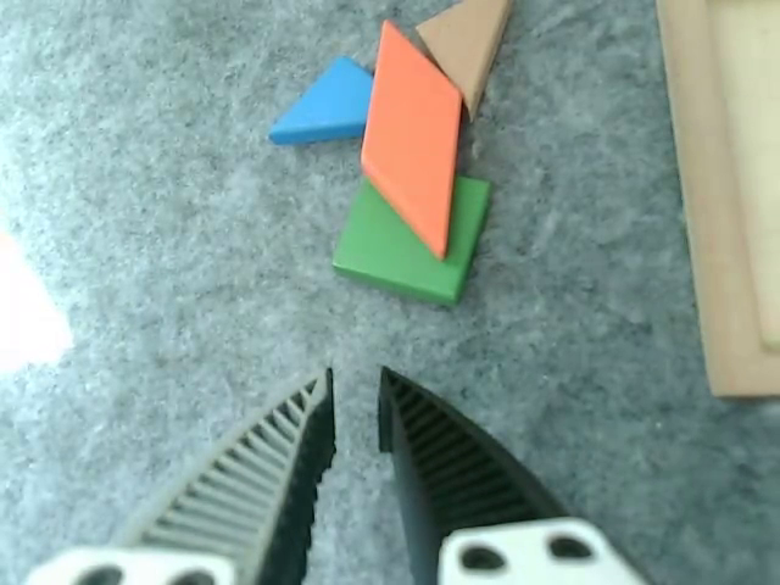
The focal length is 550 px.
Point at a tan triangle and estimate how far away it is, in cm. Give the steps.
Position in the image: (468, 38)
Edges: (417, 33), (494, 59)
Apparent span = sqrt((494 - 417)**2 + (59 - 33)**2) = 81 px
Actual span ~ 2.3 cm
Distance = focal length * actual span / apparent span = 550 * 2.3 / 81 = 15.6 cm
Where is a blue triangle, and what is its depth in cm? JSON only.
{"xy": [321, 106], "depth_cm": 15.4}
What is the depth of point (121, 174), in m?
0.164
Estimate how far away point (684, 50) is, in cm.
14.6
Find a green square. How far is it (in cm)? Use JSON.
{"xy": [390, 249], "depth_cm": 14.3}
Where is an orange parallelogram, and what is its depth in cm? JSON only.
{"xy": [412, 133], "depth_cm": 14.7}
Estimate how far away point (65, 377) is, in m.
0.157
